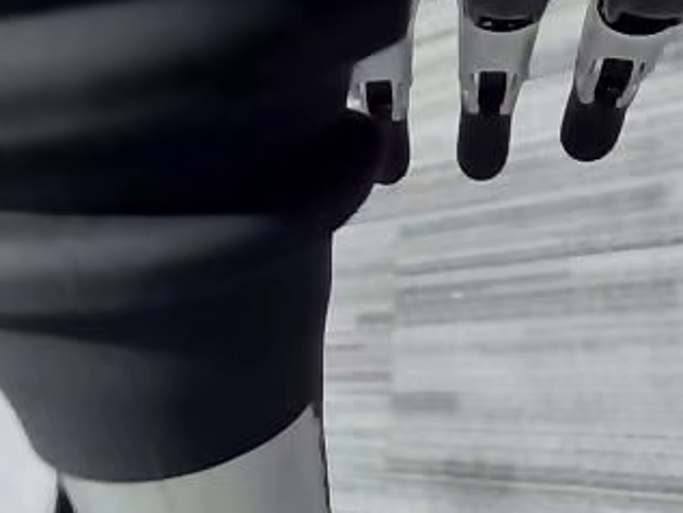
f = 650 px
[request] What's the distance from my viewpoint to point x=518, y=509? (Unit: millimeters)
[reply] 620 mm
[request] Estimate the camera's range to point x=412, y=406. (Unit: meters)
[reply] 0.726 m
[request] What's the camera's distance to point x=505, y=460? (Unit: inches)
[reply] 25.3 in
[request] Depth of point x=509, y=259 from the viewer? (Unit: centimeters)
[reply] 70.2 cm
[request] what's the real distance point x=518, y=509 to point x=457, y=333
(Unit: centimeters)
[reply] 19.6 cm
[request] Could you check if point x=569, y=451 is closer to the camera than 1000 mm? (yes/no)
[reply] yes
